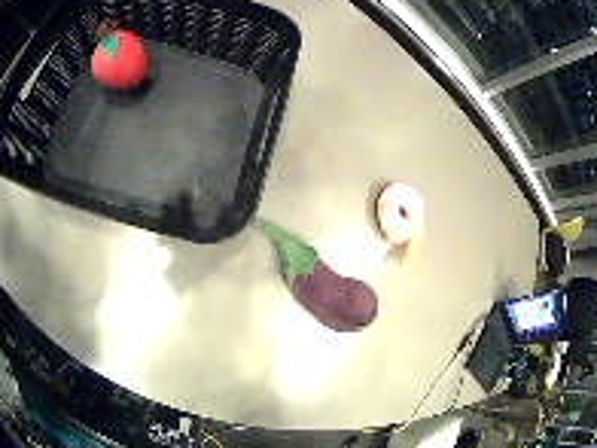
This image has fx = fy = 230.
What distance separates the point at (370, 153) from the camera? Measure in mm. Roughly 429 mm.
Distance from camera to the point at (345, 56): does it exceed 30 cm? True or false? true
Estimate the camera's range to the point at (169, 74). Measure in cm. That's 29.6 cm.
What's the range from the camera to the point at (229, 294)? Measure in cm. It's about 33.5 cm away.
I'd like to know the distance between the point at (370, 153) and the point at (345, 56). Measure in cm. ~23.5 cm
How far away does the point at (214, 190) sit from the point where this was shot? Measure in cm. Looks like 32.5 cm.
